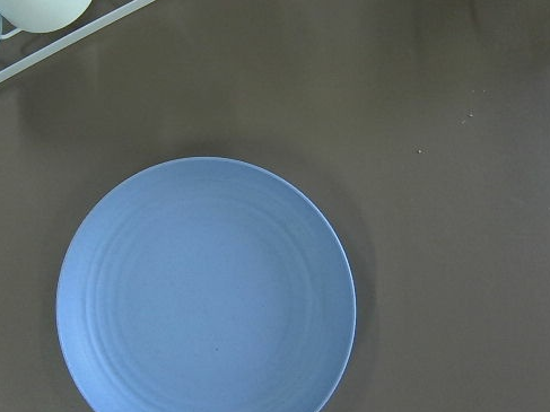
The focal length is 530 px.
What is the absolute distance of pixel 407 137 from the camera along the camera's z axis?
1.372 ft

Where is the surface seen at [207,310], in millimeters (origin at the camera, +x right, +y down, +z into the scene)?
(-54, 83, 416)

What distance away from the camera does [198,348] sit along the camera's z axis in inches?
16.37

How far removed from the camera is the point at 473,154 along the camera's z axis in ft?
1.37

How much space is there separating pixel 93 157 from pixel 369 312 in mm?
254

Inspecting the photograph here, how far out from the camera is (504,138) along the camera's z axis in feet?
1.37

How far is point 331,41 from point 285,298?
0.21 m

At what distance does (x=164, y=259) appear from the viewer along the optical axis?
1.368 ft

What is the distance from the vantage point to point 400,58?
0.42 metres

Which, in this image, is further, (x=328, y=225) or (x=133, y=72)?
(x=133, y=72)

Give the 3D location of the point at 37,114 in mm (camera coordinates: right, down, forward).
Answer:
(-197, -76, 426)

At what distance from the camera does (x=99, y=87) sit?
425mm

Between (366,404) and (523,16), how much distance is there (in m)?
0.33

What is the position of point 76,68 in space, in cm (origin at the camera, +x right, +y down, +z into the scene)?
(-16.5, -11.5, 42.5)

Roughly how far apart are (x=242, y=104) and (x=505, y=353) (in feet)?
0.92

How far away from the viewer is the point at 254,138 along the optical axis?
42.1 cm

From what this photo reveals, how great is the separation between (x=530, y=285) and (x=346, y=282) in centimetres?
14.3

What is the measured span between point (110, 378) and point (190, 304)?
0.275 ft

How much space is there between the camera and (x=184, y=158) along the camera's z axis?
0.40 metres
